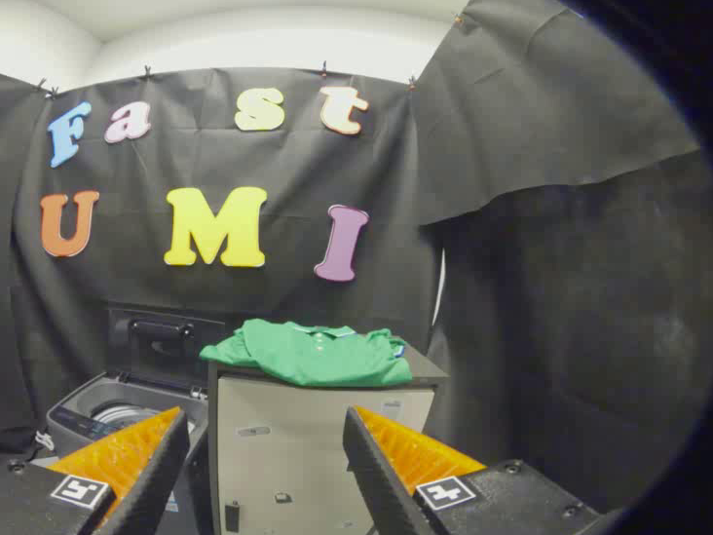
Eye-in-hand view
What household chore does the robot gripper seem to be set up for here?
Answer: Doing laundry
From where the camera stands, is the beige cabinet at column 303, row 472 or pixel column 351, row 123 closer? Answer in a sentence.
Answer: In this photo, of the beige cabinet at column 303, row 472 and pixel column 351, row 123, the one closer to the camera is the beige cabinet at column 303, row 472.
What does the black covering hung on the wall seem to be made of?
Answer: Fabric or cloth
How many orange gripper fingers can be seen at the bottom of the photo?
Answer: There are two orange gripper fingers.
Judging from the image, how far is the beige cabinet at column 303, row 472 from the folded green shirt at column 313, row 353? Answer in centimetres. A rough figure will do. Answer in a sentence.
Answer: The real-world distance between the beige cabinet at column 303, row 472 and the folded green shirt at column 313, row 353 is approximately 28 centimetres.
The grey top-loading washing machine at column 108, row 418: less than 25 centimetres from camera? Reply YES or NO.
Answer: NO
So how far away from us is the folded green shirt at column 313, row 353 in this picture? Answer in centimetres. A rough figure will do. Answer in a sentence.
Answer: In camera coordinates, the folded green shirt at column 313, row 353 has a depth of 53 centimetres.
